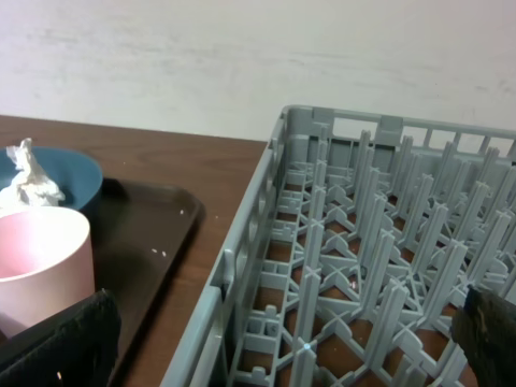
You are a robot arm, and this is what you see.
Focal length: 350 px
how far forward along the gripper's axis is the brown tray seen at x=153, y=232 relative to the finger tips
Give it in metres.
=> 0.253 m or so.
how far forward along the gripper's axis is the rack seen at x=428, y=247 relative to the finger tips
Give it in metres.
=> 0.199 m or so.
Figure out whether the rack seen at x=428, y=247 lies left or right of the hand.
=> Right, judging by the image.
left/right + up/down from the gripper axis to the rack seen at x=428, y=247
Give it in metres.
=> To center the rack seen at x=428, y=247 on the tool axis, the gripper moves 0.132 m to the right and 0.109 m down.
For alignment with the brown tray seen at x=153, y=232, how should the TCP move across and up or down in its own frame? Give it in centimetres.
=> Move 14.4 cm to the left and 12.6 cm down.
